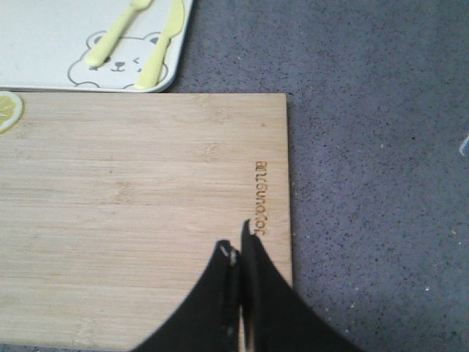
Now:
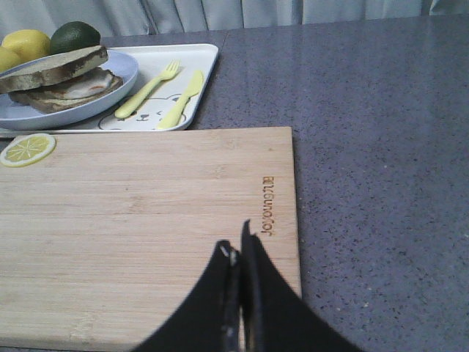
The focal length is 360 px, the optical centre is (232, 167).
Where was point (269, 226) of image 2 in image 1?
[262, 223]
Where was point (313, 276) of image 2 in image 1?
[303, 274]
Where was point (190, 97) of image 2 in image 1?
[171, 38]
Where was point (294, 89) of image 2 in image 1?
[290, 31]
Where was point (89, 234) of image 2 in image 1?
[77, 228]
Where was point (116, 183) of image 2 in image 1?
[99, 163]
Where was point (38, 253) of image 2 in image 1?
[26, 250]
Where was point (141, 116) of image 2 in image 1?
[116, 65]
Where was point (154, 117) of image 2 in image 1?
[131, 67]
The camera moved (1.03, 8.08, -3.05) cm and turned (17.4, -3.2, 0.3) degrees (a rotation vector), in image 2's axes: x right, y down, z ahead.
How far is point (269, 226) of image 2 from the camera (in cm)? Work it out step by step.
Match in image 1: (262, 223)
Lens distortion: small
Without the rotation = (262, 223) rotated by (-17.4, 3.2, -0.3) degrees = (287, 345)
Shift in y = 345 - 226 = 119 px
Pixels from centre = 345 - 167 = 178 px
Depth = (focal length * move down - pixels from centre * move ahead) / shift = (360 * 8.08 - 178 * (-3.05)) / 119 = (2908.8 - (-542.9)) / 119 = 3451.7 / 119 = 29.0 cm
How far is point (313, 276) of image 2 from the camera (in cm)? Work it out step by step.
Match in image 1: (303, 274)
Lens distortion: small
Without the rotation = (303, 274) rotated by (-17.4, 3.2, -0.3) degrees = (338, 412)
Shift in y = 412 - 276 = 136 px
Pixels from centre = 412 - 167 = 245 px
Depth = (focal length * move down - pixels from centre * move ahead) / shift = (360 * 8.08 - 245 * (-3.05)) / 136 = (2908.8 - (-747.25)) / 136 = 3656.05 / 136 = 26.9 cm
